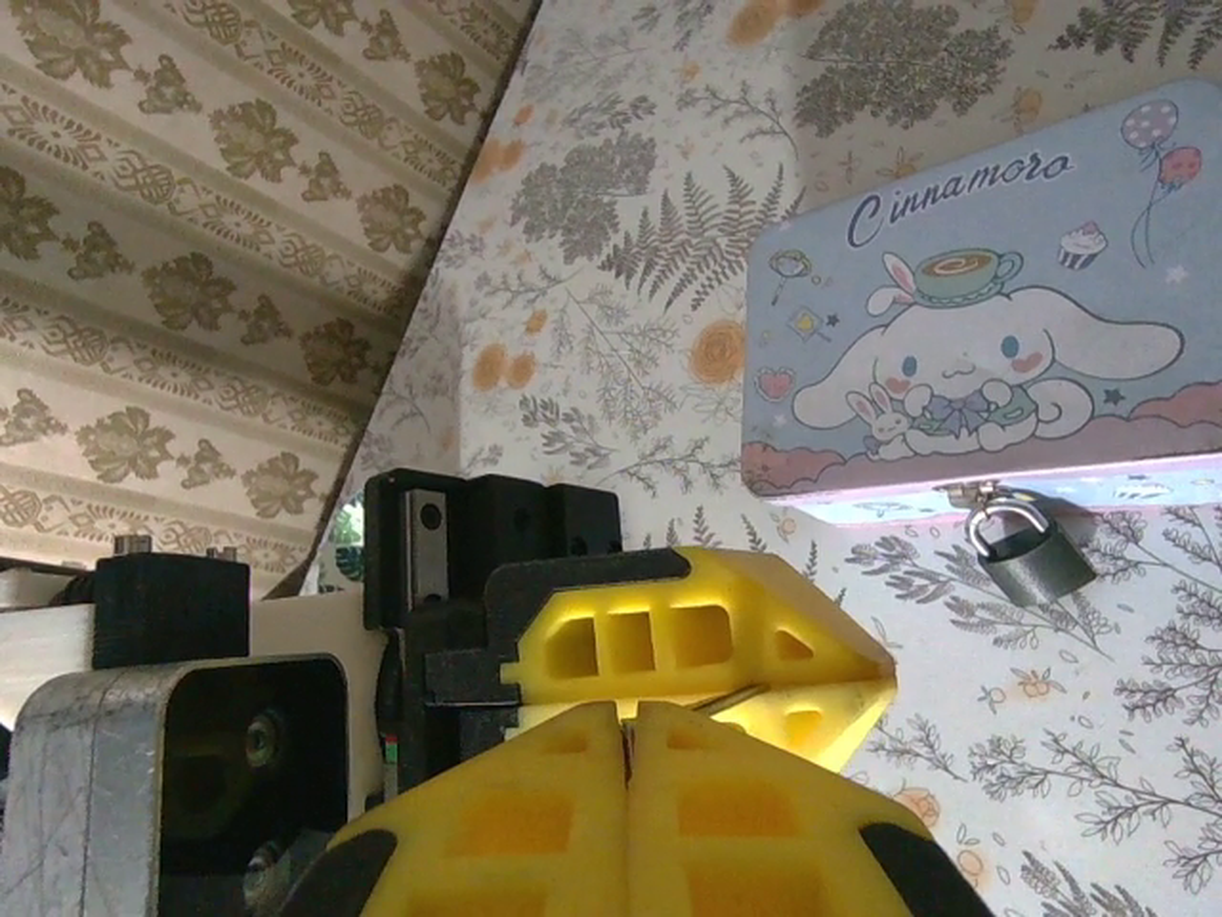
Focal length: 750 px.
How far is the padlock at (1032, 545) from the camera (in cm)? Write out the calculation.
Physical size ≈ 3.0 cm
Edges: (993, 578), (1056, 526)
Size in pixels = √((1056 - 993)² + (578 - 526)²) = 82 px
Distance = focal length · physical size / size in pixels = 750 · 3.0 / 82 = 27.4 cm
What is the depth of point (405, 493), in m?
0.16
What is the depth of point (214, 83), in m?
0.61
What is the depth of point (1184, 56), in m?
0.31
